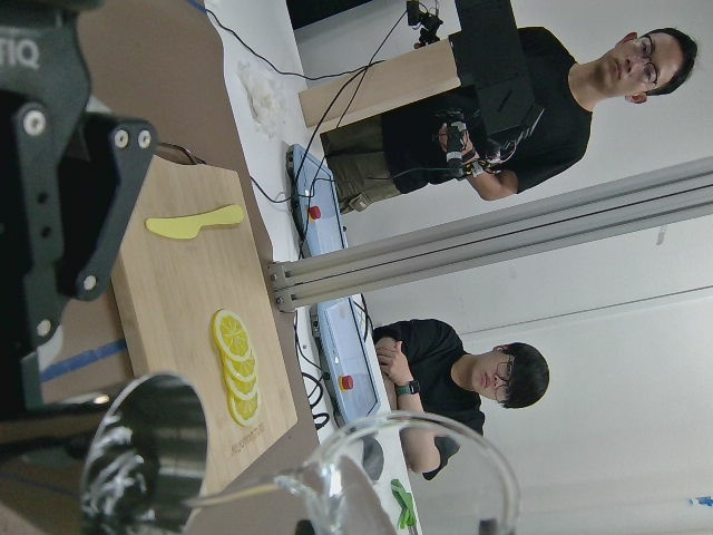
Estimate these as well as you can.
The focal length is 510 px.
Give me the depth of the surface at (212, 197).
58.1 cm
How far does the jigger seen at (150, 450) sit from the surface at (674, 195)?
58.3 cm
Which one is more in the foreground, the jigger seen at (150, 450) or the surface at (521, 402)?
the jigger seen at (150, 450)
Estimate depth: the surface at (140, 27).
56.2 cm
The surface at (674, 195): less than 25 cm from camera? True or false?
false
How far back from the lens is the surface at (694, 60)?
142.2 cm
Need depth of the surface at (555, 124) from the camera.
152.1 cm
